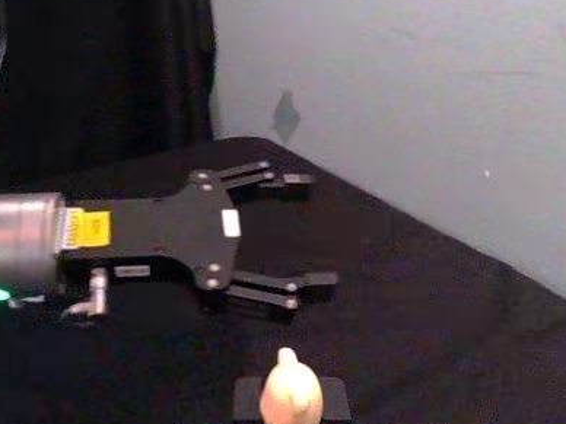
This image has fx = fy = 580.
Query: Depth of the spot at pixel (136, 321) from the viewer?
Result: approximately 458 millimetres
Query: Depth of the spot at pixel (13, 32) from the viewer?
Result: approximately 799 millimetres
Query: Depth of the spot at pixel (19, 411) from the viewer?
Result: approximately 372 millimetres
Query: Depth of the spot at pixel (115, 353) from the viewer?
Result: approximately 424 millimetres
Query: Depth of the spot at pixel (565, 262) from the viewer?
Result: approximately 472 millimetres
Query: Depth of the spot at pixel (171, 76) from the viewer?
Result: approximately 892 millimetres
